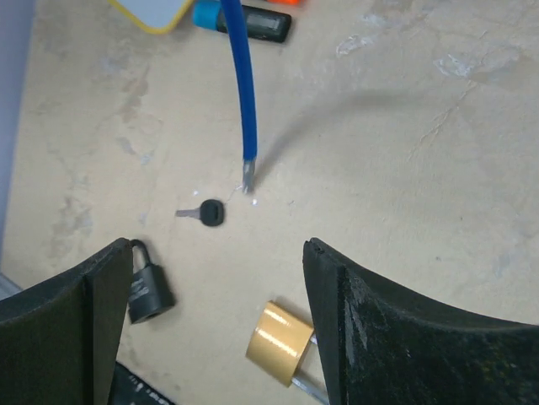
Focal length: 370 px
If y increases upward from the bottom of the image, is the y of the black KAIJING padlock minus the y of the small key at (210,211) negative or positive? negative
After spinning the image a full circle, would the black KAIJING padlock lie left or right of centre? left
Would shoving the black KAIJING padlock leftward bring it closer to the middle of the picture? no
